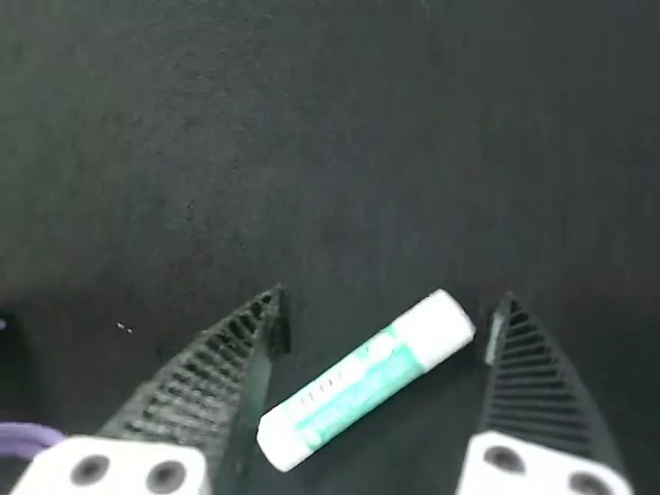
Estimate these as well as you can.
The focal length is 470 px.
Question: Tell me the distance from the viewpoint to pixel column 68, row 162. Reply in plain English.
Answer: Relative to the camera, pixel column 68, row 162 sits at a depth of 262 mm.

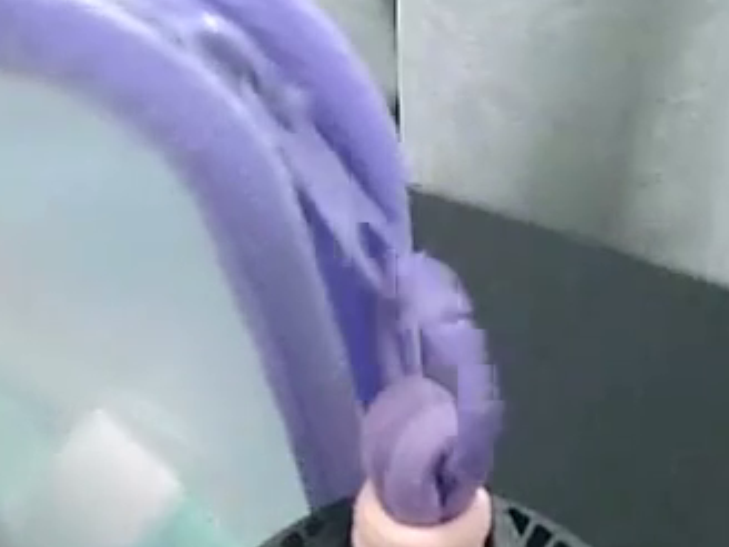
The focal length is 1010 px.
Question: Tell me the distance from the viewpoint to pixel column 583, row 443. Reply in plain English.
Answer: Relative to the camera, pixel column 583, row 443 sits at a depth of 317 mm.

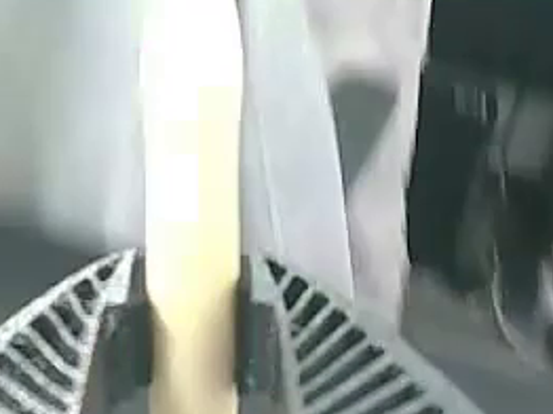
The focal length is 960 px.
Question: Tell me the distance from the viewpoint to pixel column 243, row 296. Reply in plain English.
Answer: Relative to the camera, pixel column 243, row 296 sits at a depth of 125 mm.

